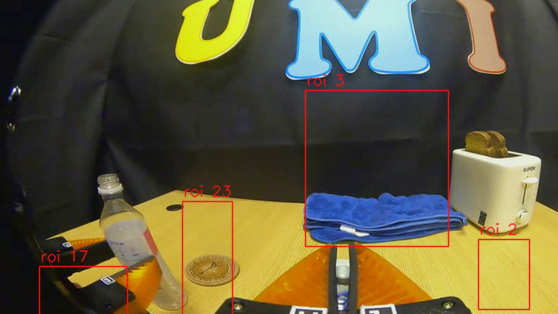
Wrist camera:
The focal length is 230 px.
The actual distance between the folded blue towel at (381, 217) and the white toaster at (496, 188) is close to 24 cm.
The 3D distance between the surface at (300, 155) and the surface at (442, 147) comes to 40 cm.
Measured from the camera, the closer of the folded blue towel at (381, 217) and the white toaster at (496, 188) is the white toaster.
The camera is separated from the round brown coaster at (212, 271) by 31 cm.
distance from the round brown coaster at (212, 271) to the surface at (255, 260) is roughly 8 cm
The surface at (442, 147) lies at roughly 49 cm from the camera.
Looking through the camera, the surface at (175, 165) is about 76 cm away.
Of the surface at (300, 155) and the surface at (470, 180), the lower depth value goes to the surface at (470, 180).
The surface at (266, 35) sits 60 cm from the camera.
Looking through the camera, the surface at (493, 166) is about 27 cm away.
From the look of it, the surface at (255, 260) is 36 cm from the camera.
